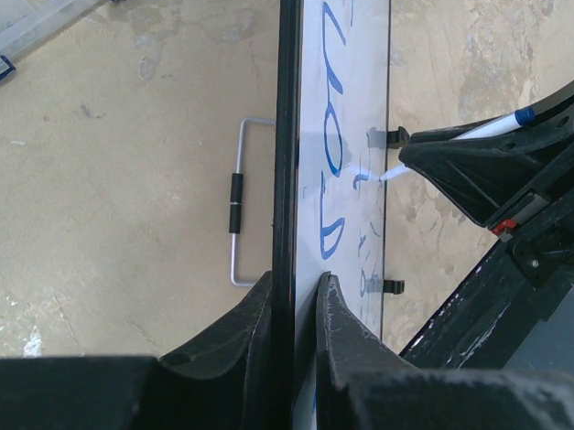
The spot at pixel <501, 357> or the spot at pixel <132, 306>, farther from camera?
the spot at pixel <501, 357>
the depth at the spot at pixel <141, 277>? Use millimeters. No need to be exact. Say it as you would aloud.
three hundred thirty-nine millimetres
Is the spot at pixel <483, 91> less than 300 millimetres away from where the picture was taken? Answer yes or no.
no
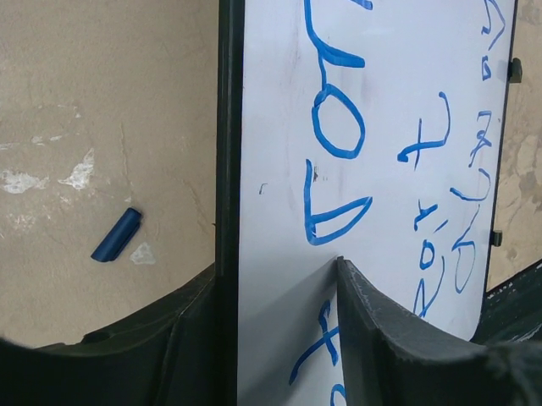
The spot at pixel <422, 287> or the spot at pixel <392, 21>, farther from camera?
the spot at pixel <422, 287>
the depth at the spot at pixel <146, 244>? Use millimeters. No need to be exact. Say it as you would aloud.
two hundred seventy-five millimetres
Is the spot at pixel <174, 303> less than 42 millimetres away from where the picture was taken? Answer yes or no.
no
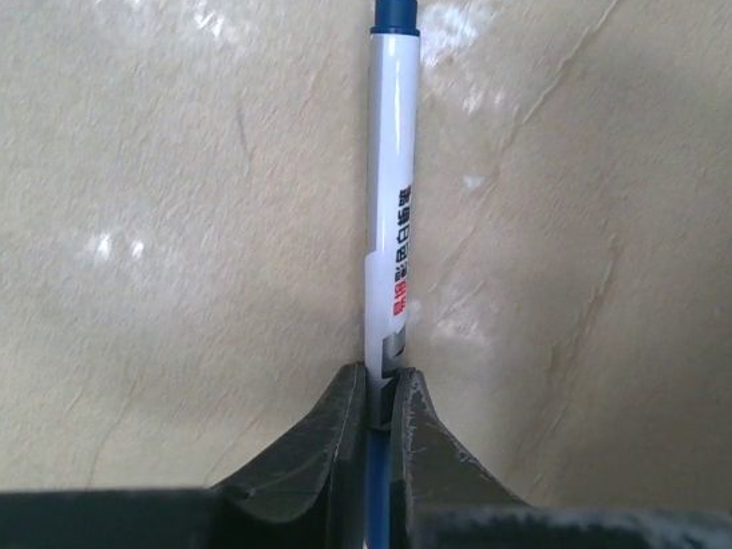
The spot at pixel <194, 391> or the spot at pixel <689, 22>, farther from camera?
the spot at pixel <194, 391>
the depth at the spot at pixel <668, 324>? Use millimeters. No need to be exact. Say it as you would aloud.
one hundred fifty-one millimetres
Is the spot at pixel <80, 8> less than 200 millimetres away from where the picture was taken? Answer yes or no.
yes
